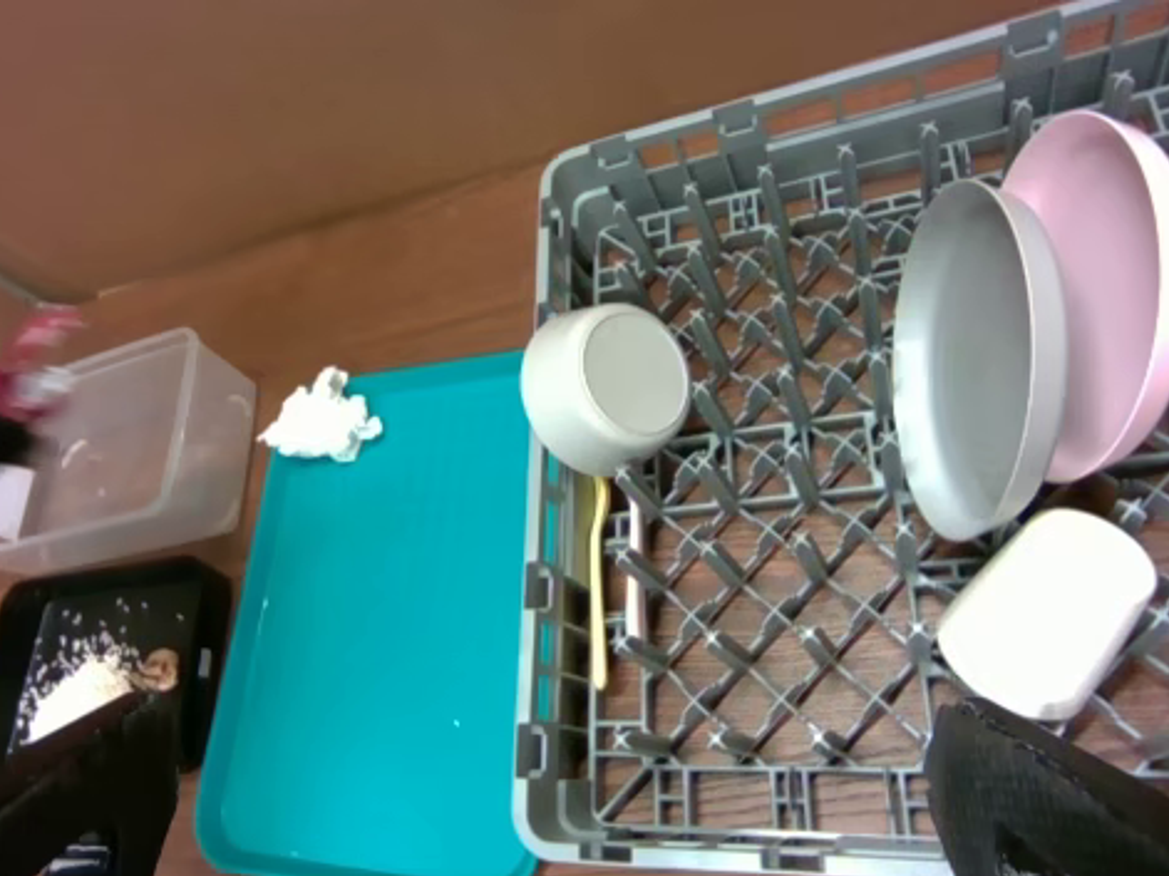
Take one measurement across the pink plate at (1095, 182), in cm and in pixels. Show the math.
Actual size ≈ 16.1 cm
Edge pixels: (1083, 113), (1135, 449)
Size in pixels = √((1135 - 1083)² + (449 - 113)²) = 340 px
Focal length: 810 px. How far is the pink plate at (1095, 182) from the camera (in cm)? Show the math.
Depth = focal length · actual size / size in pixels = 810 · 16.1 / 340 = 38.4 cm
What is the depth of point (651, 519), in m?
0.565
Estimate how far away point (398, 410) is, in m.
0.724
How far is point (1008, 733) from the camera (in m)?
0.079
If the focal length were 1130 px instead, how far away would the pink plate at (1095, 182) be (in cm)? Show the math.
Depth = focal length · actual size / size in pixels = 1130 · 16.1 / 340 = 53.5 cm
